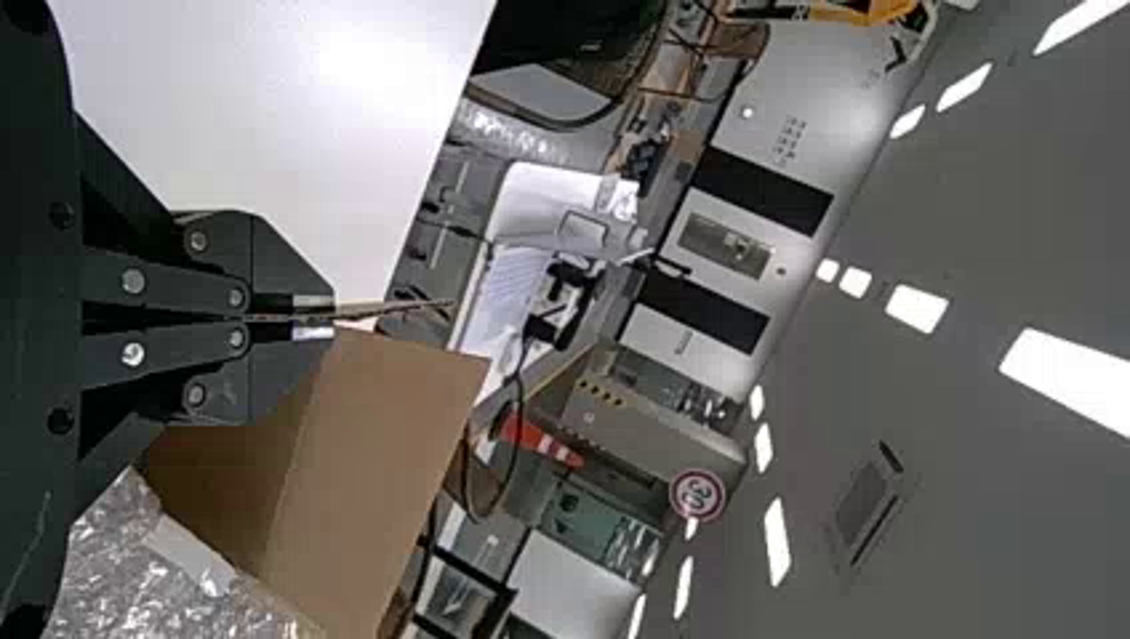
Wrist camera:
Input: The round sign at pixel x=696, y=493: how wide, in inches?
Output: Probably around 17.2 in.
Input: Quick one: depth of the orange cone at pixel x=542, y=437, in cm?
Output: Roughly 494.1 cm from the viewpoint.
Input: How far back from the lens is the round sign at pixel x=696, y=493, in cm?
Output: That's 484.6 cm.
